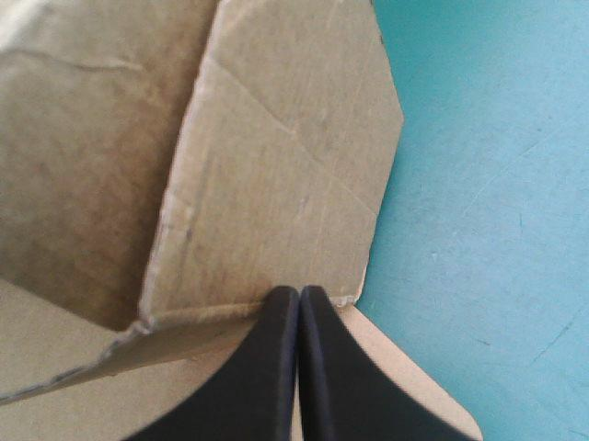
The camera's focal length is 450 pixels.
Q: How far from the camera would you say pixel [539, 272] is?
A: 23 centimeters.
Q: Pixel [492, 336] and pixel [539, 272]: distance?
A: 4 centimeters.
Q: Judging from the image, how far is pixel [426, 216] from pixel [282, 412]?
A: 21 centimeters.
